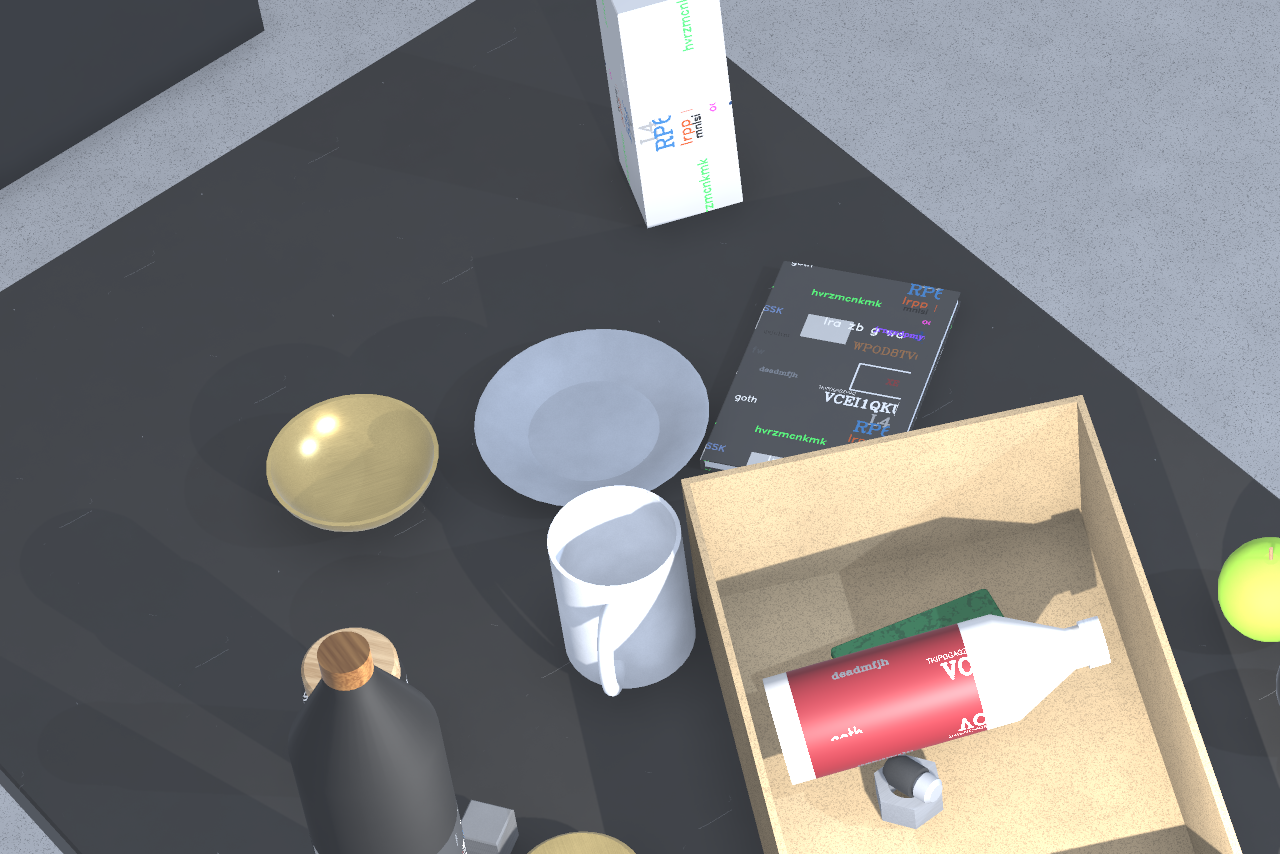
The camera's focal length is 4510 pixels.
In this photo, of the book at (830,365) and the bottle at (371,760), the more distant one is the book.
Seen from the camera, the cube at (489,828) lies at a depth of 2.79 m.
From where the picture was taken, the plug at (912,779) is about 2.77 m away.
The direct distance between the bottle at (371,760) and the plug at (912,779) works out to 0.39 m.
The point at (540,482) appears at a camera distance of 2.99 m.
